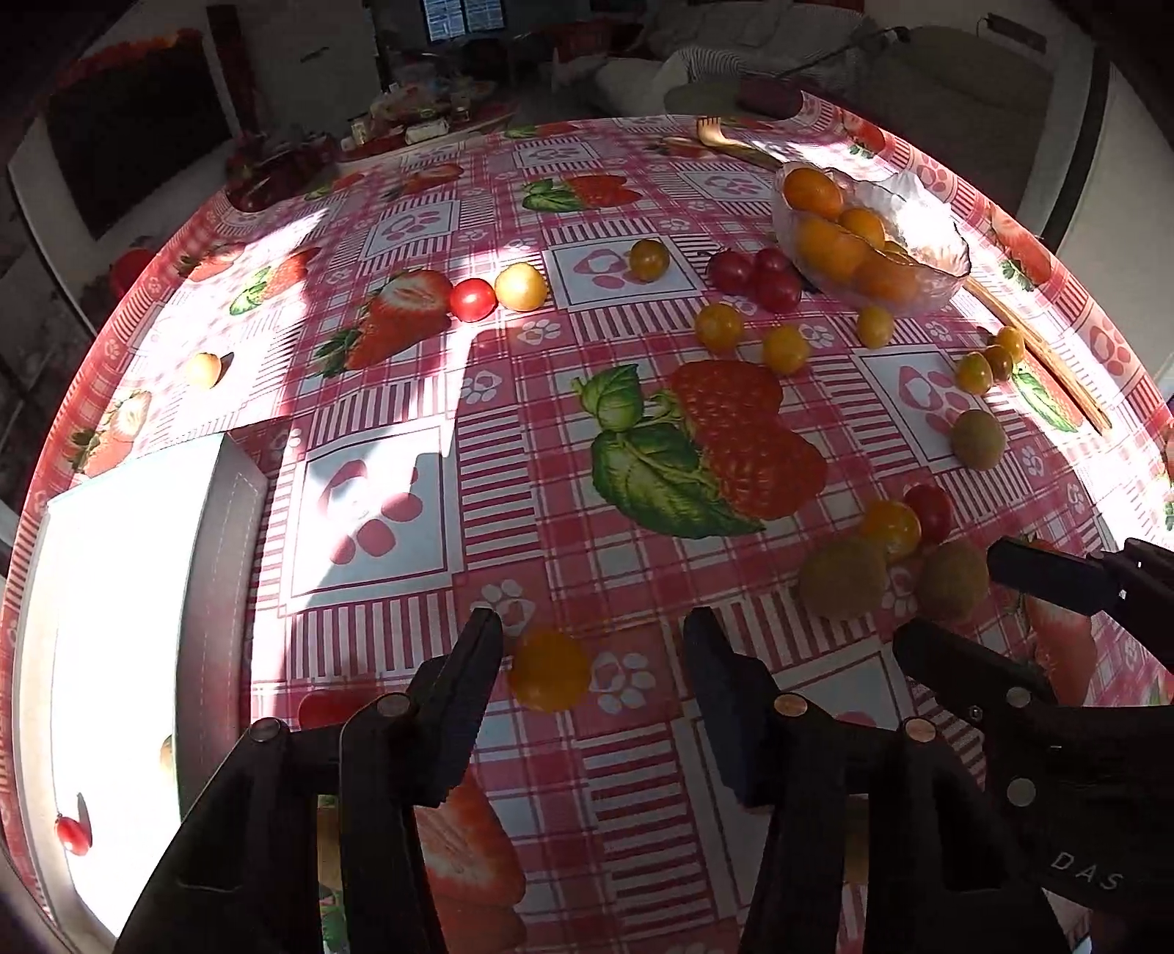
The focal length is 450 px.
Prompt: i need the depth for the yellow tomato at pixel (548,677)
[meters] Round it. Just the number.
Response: 0.11

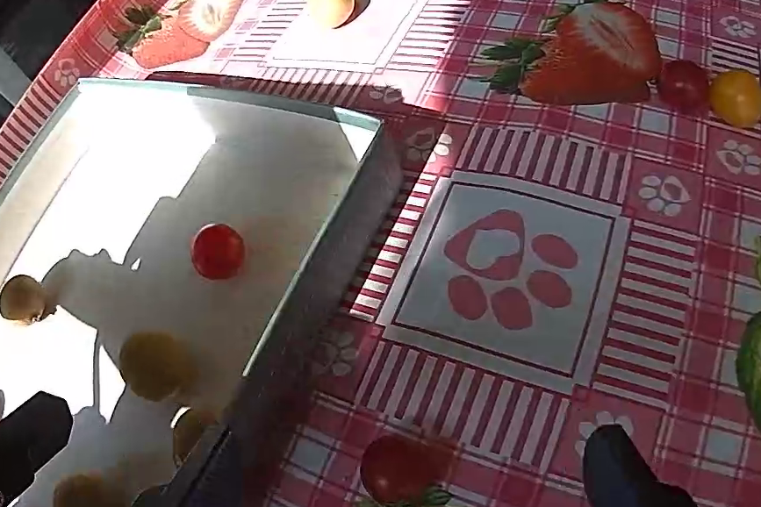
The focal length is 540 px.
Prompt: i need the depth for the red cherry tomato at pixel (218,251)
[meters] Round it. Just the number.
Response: 0.20

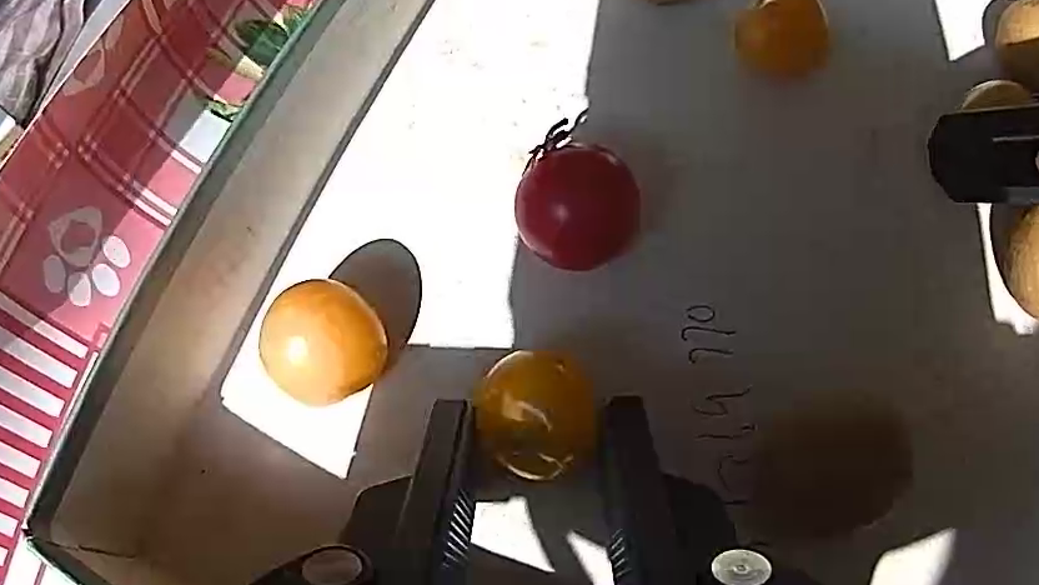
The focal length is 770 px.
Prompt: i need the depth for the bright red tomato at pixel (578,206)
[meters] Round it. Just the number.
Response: 0.13

